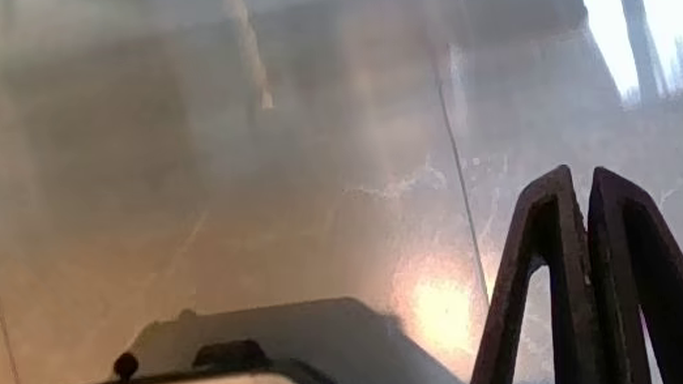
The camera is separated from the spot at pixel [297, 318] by 1.11m.
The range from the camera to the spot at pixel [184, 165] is 1.13m.
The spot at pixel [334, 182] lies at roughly 1.09m from the camera.
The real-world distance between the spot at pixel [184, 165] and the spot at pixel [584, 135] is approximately 0.51m.
